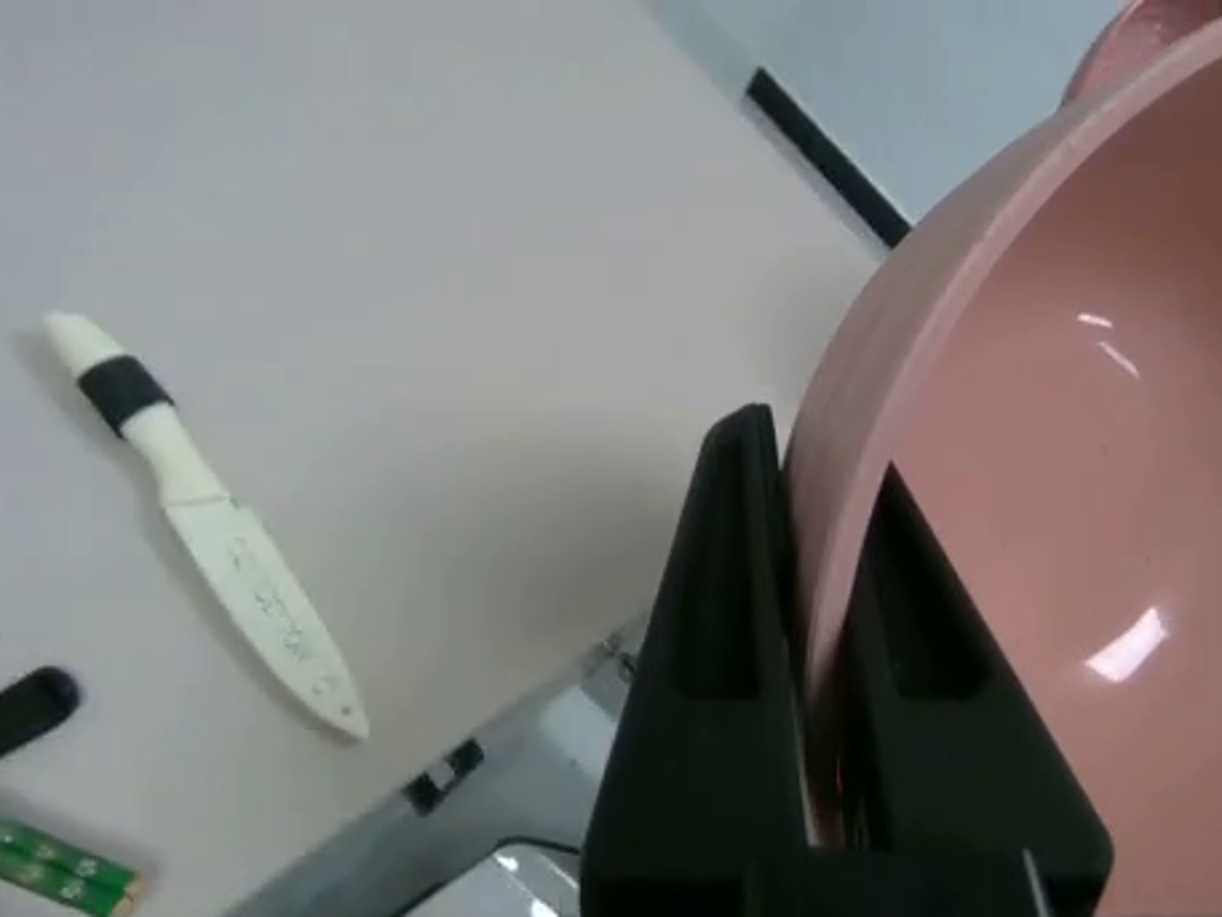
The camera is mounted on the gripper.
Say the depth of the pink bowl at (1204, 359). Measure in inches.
About 6.2 inches
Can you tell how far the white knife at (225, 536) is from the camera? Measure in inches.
About 13.0 inches
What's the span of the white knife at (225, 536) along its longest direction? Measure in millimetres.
About 202 millimetres
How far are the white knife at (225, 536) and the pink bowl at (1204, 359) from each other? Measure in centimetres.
About 32.8 centimetres
